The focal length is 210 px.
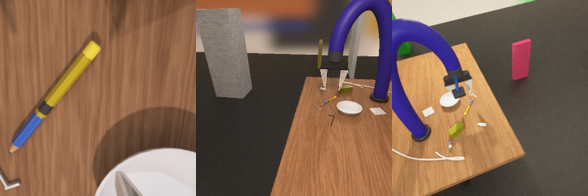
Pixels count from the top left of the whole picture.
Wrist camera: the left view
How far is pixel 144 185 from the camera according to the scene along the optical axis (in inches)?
7.84

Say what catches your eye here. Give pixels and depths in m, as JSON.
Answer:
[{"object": "pencil", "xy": [55, 95], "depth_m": 0.159}, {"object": "bowl", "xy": [169, 184], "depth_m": 0.201}, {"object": "hex key", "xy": [1, 175], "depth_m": 0.186}]

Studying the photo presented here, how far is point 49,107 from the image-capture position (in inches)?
6.37

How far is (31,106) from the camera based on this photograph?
0.557 feet

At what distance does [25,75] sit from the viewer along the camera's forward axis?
16.1cm

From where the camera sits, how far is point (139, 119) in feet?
0.595

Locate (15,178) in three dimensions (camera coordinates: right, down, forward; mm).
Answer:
(-76, 73, 191)

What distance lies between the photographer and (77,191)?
201mm

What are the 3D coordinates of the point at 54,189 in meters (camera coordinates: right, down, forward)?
(-0.041, 0.085, 0.199)

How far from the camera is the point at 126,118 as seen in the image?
7.09 inches

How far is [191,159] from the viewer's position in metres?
0.180

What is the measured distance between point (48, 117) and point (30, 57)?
2.02 inches
